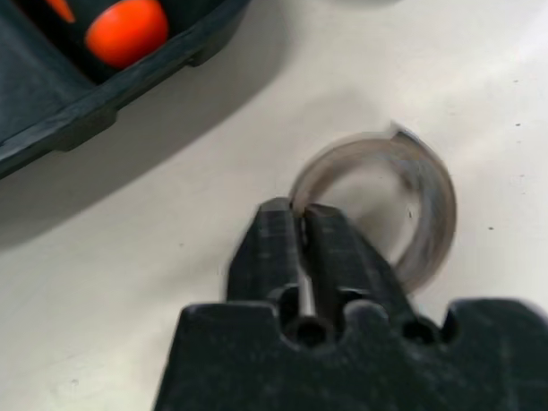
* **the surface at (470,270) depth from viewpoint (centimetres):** 12
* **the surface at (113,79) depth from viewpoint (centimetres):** 9
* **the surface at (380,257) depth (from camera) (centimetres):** 8
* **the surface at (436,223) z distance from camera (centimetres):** 13
